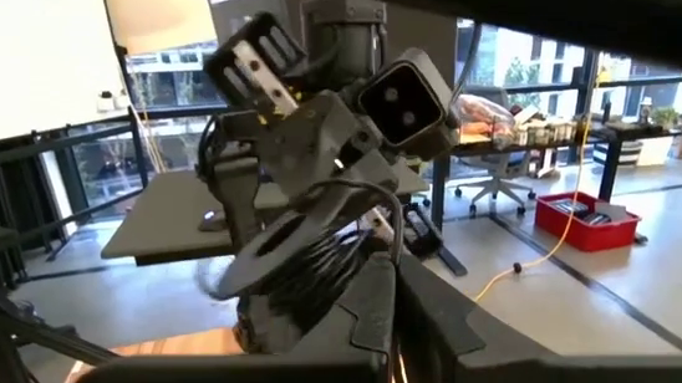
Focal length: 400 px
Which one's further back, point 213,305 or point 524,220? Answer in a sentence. Point 524,220, it's more distant.
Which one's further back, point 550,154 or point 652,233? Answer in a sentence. Point 550,154, it's more distant.
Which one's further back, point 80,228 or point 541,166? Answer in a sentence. Point 541,166, it's more distant.
